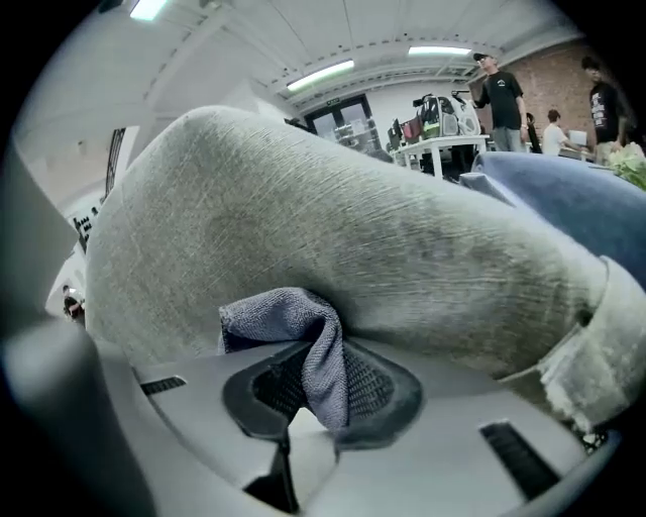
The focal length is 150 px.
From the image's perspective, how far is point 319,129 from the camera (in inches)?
149.03

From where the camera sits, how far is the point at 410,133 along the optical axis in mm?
1335

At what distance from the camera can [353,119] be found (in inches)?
134.31

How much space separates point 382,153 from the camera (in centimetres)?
186.4

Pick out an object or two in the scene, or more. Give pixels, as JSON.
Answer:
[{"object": "cloth", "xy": [324, 370]}]

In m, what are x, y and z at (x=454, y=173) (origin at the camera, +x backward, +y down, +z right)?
(-1.277, -0.981, 1.420)

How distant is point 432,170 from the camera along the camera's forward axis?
5.109 ft

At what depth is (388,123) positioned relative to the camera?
3205mm

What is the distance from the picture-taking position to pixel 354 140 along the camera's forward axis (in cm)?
375.9

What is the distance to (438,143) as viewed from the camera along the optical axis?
36.40 inches
